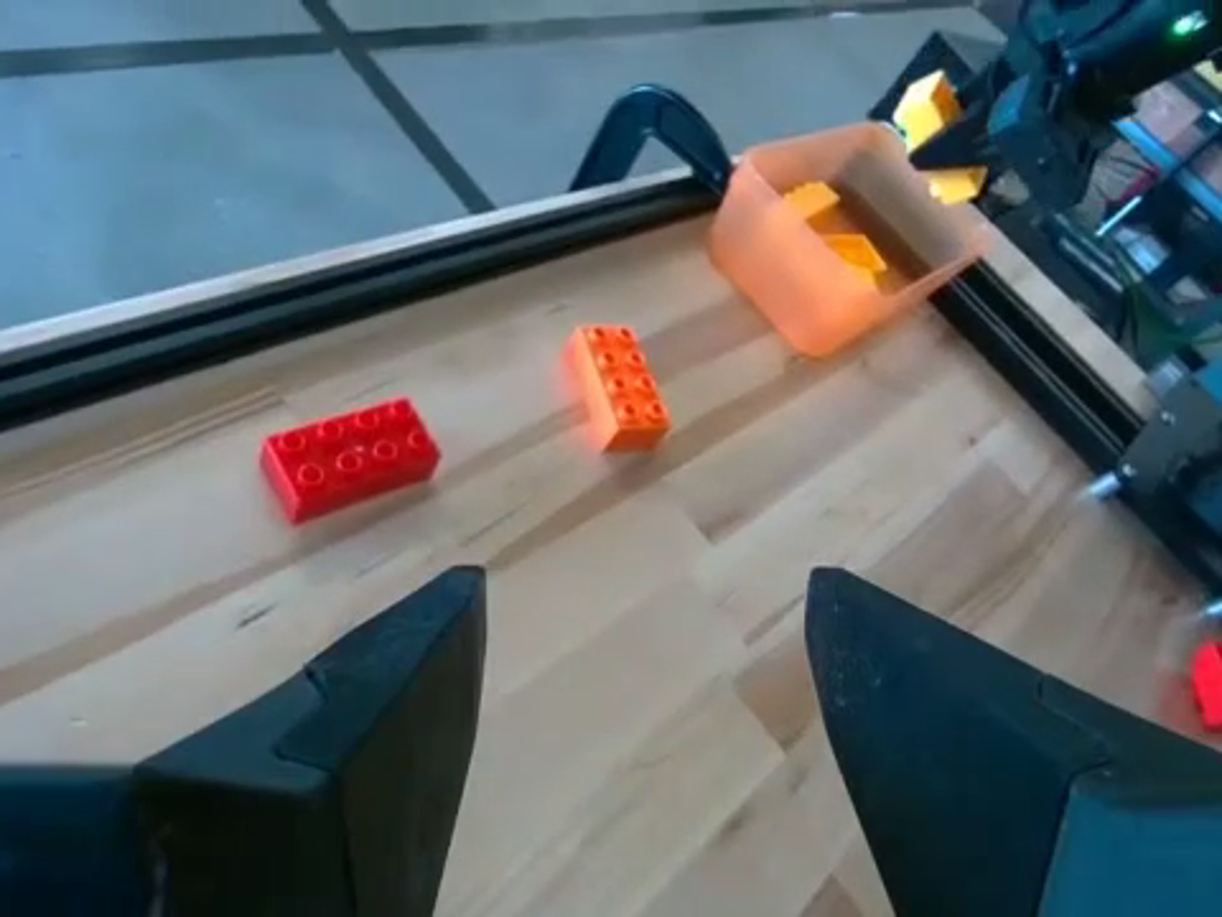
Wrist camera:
### Counting objects from the left edge of the photo, would the red block at (362, 454) be counted before the yellow block at (927, 110)?
yes

### A box must be placed so both the yellow block at (927, 110) and the red block at (362, 454) are to its left in the image. Which one should it sit just beside, the red block at (362, 454) or the yellow block at (927, 110)?
the yellow block

